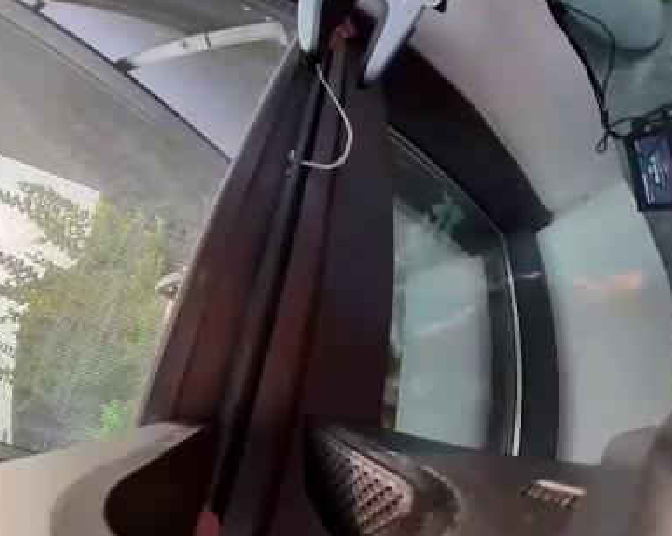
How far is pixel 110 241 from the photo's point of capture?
0.34 m

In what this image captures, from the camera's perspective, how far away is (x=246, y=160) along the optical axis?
121mm

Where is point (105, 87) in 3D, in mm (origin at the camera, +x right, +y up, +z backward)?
(-419, 375, -338)

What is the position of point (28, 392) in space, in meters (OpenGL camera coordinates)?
(-0.409, -0.171, -0.182)

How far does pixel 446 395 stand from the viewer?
622mm

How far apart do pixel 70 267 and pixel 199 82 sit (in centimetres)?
41.8

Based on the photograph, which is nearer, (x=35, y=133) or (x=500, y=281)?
(x=35, y=133)

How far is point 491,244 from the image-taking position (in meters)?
0.70

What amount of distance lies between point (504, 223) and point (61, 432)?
1.02 m

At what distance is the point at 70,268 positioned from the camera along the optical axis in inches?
10.67

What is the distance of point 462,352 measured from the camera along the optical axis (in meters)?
0.65

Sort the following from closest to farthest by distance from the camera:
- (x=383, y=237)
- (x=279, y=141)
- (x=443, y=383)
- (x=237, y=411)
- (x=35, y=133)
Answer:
(x=237, y=411) → (x=279, y=141) → (x=383, y=237) → (x=35, y=133) → (x=443, y=383)

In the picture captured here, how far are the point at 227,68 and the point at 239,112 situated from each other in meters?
0.12

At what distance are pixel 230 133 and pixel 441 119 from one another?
1.449 feet

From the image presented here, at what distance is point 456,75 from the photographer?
410 mm

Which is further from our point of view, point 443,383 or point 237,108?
point 443,383

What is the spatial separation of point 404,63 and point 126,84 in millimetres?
501

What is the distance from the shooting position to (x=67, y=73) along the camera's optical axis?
26.8 cm

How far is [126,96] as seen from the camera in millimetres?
365

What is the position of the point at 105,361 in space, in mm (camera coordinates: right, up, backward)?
(-352, -145, -294)

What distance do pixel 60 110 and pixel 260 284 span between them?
0.54 meters

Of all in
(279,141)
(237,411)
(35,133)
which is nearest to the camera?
(237,411)
